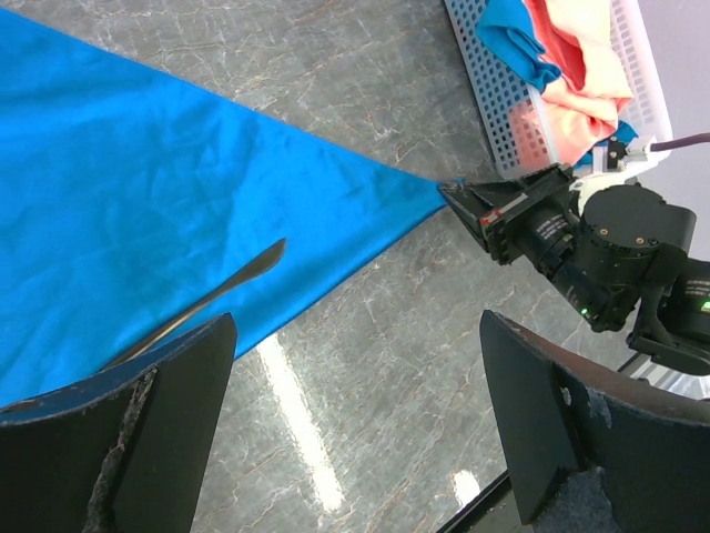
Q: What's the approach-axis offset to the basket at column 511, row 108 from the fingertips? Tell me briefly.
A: 35.3 centimeters in the pointing direction.
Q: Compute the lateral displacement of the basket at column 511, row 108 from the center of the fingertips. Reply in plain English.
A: 16.6 centimeters to the right to line up with the basket at column 511, row 108.
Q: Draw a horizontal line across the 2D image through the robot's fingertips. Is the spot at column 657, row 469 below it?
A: Yes.
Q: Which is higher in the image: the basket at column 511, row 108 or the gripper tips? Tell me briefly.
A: In the image, the basket at column 511, row 108 appears higher than the gripper tips.
